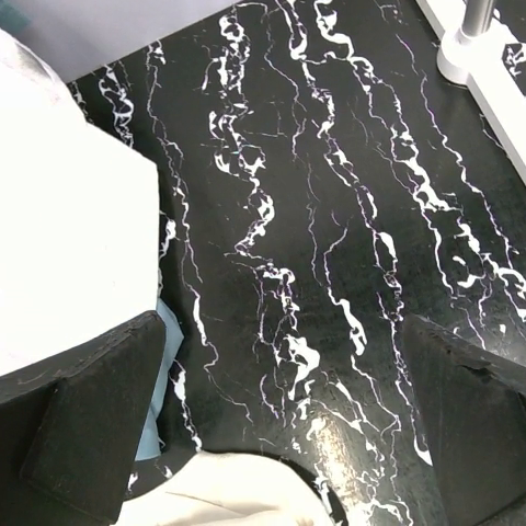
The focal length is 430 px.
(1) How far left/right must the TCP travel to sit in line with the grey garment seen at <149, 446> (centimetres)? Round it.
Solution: 13 left
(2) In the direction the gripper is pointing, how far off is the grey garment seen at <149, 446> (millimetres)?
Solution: 45
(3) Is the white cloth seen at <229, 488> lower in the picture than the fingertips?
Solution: yes
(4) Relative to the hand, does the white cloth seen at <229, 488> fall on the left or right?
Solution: left
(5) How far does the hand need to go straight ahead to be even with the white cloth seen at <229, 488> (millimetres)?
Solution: 11
